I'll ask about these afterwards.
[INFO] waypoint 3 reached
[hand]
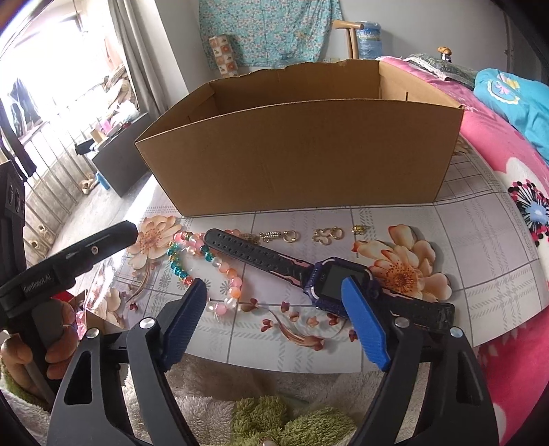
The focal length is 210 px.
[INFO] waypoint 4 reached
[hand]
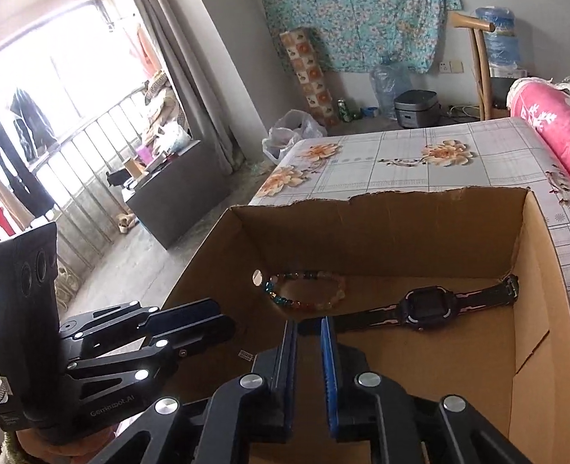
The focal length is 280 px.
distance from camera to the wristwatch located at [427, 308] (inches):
8.9
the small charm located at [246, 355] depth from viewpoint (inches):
11.2
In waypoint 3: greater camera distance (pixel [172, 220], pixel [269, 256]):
pixel [172, 220]
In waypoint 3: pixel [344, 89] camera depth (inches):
11.1
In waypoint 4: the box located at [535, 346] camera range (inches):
4.8
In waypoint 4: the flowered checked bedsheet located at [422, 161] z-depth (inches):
17.1
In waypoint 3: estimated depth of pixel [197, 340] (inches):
6.0
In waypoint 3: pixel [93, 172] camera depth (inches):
63.7
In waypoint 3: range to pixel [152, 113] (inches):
57.2
